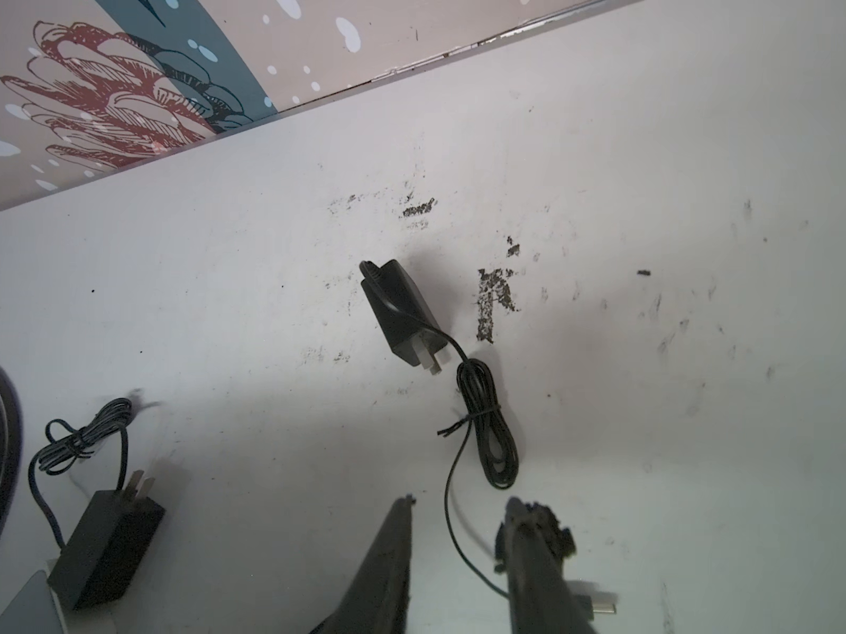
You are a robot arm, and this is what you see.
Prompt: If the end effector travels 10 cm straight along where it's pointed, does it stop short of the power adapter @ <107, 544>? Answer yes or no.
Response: No

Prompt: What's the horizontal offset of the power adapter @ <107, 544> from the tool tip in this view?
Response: 0.200 m left

